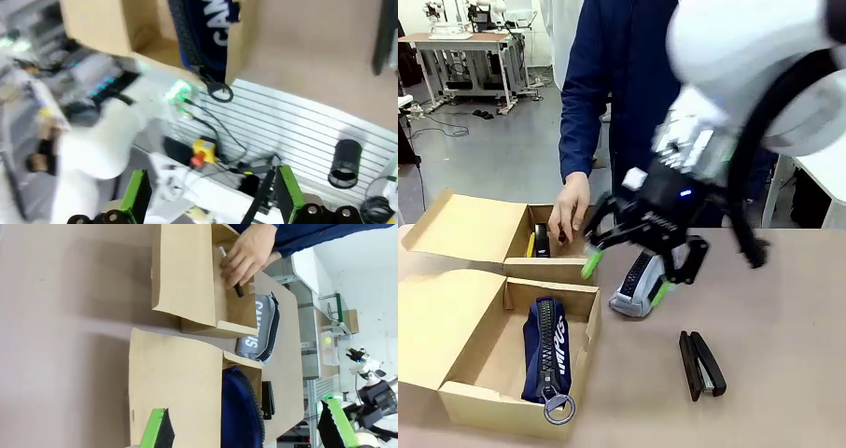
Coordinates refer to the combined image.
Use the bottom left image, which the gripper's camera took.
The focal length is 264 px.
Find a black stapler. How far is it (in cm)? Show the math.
Location: (268, 399)
Edges: (268, 381), (268, 419)
Apparent size = 419 - 381 = 38 px
Real size: about 12.0 cm
Depth = focal length * real size / apparent size = 264 * 12.0 / 38 = 83.4 cm
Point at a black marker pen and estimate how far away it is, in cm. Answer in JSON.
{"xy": [238, 291], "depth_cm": 62.7}
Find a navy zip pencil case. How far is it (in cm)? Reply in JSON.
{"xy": [240, 417], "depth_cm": 55.4}
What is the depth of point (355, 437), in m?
0.102
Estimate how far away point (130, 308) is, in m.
0.415
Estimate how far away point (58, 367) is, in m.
0.298
